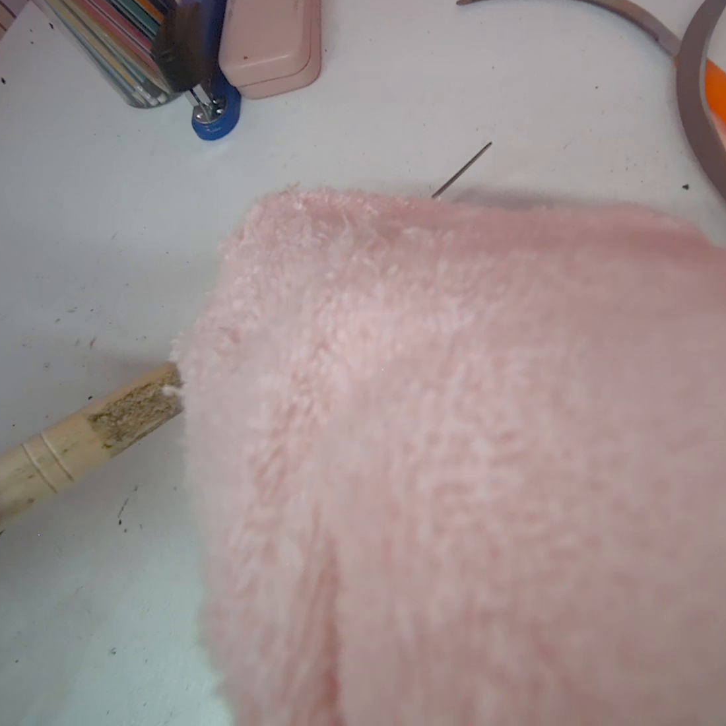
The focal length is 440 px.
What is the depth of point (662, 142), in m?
0.263
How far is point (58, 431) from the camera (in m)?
0.174
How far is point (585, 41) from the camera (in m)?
0.304
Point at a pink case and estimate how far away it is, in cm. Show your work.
Pixel: (270, 47)
Endpoints: (226, 16), (320, 16)
Span in the image = 320 − 226 = 94 px
Real span ≈ 7.1 cm
Distance from the camera = focal length × real span / span in the image = 440 × 7.1 / 94 = 33.2 cm
